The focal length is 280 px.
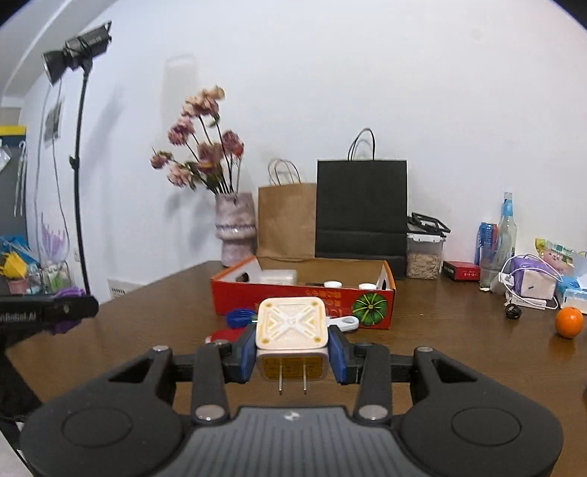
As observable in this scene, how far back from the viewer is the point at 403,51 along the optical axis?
2.379ft

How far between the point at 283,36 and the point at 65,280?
1952 mm

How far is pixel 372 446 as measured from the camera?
0.041 metres

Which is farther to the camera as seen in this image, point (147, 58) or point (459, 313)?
point (147, 58)

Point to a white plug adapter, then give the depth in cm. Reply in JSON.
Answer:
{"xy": [290, 324], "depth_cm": 13.3}

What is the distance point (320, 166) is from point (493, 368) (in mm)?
658

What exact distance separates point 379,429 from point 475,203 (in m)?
0.893

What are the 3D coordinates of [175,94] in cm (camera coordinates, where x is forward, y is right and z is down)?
(102.3, -50.8, -64.2)

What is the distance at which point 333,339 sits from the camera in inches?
4.65

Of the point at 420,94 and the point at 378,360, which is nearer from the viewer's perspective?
the point at 378,360

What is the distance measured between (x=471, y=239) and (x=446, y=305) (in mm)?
359

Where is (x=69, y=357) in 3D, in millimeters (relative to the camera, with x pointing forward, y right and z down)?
(314, -371, 183)

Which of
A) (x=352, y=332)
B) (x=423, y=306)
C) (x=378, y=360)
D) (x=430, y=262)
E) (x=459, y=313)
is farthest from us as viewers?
(x=430, y=262)

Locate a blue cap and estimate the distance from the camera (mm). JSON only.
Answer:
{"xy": [239, 317], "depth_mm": 453}

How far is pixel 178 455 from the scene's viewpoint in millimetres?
37

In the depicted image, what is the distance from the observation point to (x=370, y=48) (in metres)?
0.759

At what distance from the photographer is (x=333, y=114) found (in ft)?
2.756

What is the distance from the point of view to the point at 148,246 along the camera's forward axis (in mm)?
1176

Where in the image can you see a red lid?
(226,335)

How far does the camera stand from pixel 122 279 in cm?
128.3

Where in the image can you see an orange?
[570,321]
